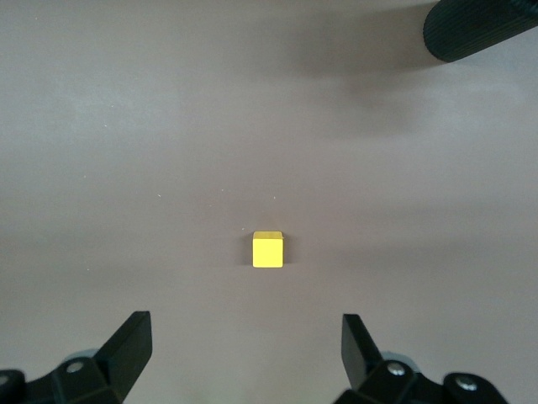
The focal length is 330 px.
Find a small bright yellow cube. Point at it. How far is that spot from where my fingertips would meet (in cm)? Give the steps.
Where the fingertips would meet: pixel (249, 321), depth ≈ 16.4 cm
Small bright yellow cube: pixel (267, 243), depth ≈ 53.4 cm
Forward = object depth - fingertip depth = 53.4 - 16.4 = 37.0 cm
Right of the fingertips ≈ 0.5 cm
Down from the fingertips ≈ 0.6 cm
Distance = √(forward² + right² + down²) = √(37.0² + 0.5² + 0.6²) = 37.0 cm
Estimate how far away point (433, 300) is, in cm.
61.0
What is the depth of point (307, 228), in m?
0.580
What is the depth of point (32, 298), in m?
0.600
